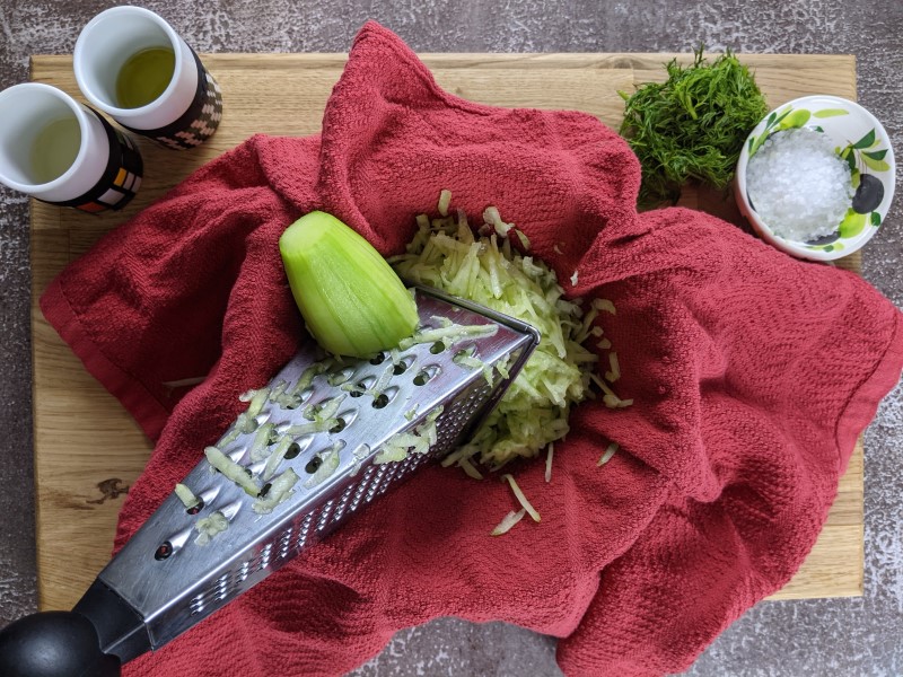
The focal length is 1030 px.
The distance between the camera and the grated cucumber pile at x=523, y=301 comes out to 42.5 centimetres.
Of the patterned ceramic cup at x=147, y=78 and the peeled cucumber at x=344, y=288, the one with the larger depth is the patterned ceramic cup.
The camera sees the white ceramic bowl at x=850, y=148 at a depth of 47.4 centimetres.
